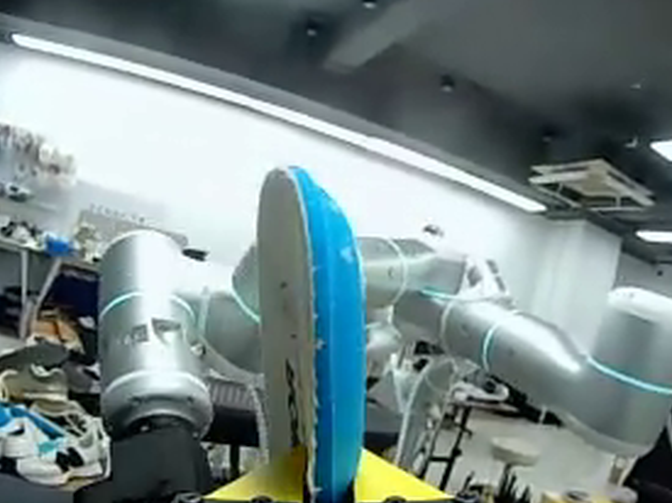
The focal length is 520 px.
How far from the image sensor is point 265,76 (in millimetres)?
4554

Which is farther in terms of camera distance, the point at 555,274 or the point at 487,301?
the point at 555,274

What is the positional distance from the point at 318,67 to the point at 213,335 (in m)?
4.600

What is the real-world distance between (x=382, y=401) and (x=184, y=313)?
5.793 feet

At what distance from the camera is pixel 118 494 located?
0.318 metres

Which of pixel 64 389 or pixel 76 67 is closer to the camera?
pixel 64 389

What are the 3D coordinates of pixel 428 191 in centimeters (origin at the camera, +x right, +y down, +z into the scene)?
(104.8, -68.0, 575.8)

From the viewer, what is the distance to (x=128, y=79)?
4576 mm

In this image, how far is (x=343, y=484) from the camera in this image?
0.306 feet

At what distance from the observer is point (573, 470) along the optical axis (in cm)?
375.0

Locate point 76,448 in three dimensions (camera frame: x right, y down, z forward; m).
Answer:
(-0.651, 0.492, 1.115)

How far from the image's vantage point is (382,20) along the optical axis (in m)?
3.515

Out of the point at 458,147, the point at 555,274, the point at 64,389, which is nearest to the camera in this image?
the point at 64,389

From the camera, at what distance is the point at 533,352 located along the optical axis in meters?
0.551

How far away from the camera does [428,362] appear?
2.125m

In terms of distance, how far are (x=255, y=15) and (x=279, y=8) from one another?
12.33 inches

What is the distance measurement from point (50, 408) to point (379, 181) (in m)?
4.670

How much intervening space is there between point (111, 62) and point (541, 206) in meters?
5.129

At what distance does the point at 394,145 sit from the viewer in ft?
17.619

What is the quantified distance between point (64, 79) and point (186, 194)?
1724mm

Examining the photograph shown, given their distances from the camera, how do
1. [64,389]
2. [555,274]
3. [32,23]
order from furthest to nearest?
[555,274] → [32,23] → [64,389]

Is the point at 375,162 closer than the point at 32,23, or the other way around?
the point at 32,23

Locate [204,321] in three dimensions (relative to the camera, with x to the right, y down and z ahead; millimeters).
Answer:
(-127, 67, 482)
